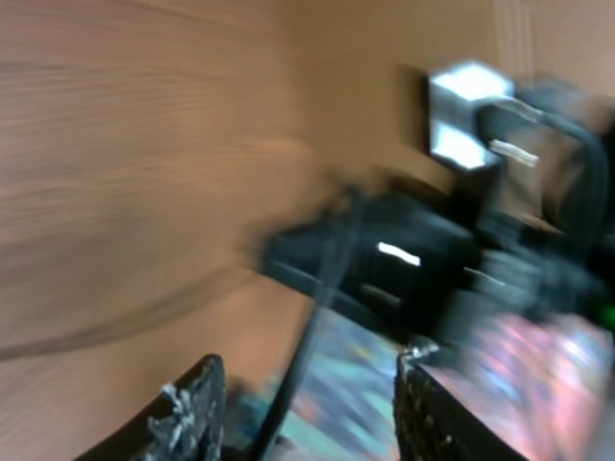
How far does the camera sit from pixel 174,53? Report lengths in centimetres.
61.1 centimetres
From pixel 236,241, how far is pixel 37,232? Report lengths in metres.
0.319 metres
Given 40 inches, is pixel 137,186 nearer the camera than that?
Yes
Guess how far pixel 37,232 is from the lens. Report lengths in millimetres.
425 millimetres
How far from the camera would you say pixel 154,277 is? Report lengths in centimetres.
54.9 centimetres
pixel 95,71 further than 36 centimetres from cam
Yes
